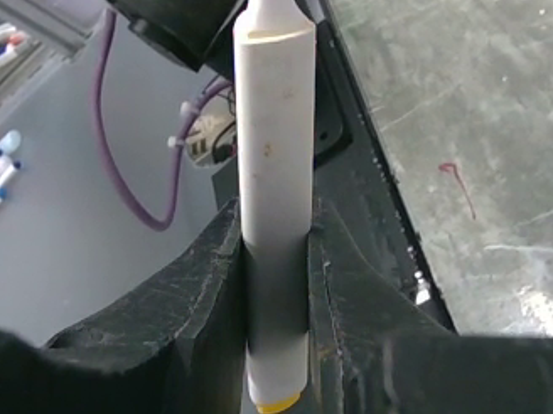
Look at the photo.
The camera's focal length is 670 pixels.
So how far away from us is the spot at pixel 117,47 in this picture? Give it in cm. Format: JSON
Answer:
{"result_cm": 69.0}
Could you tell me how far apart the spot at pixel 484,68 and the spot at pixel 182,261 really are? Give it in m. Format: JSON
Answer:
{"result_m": 0.310}
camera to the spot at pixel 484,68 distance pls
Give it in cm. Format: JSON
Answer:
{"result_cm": 37.2}
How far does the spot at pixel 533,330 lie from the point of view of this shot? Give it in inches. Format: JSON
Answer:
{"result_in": 11.9}
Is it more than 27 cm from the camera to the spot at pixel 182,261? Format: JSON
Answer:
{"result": false}
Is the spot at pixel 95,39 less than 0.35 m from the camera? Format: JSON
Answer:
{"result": false}
